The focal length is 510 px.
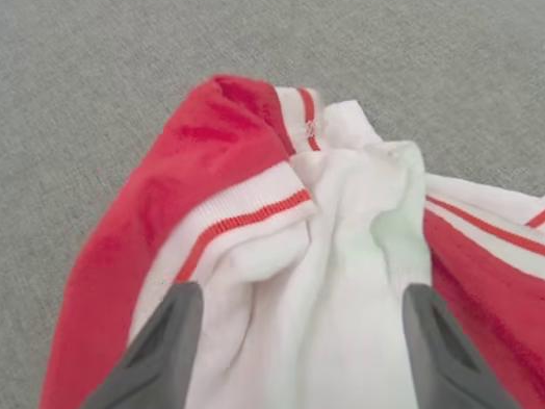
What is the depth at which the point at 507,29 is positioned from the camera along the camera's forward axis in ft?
0.830

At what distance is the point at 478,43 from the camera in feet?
0.812

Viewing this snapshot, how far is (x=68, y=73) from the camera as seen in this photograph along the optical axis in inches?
9.92

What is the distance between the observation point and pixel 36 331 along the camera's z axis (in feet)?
0.644

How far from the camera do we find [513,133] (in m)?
0.209

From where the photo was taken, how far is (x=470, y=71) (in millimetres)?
236

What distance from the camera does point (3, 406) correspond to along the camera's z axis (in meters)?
0.182

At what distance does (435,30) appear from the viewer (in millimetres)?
255

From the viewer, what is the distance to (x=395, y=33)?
0.253m
